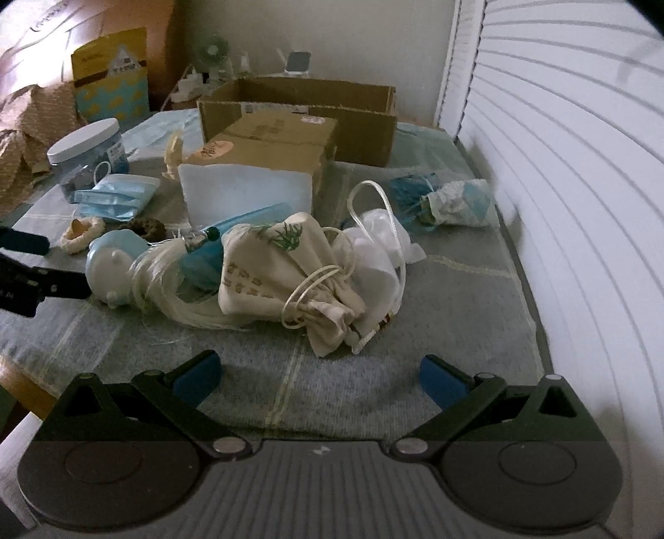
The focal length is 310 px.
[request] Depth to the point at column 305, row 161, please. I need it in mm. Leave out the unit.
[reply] 187
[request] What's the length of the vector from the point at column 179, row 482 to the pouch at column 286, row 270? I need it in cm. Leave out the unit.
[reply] 11.2
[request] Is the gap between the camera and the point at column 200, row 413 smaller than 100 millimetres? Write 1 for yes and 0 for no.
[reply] 1
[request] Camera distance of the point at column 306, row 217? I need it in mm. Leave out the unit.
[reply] 151
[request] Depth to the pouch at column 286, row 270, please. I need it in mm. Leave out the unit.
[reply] 145
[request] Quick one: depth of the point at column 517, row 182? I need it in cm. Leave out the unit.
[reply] 25.4
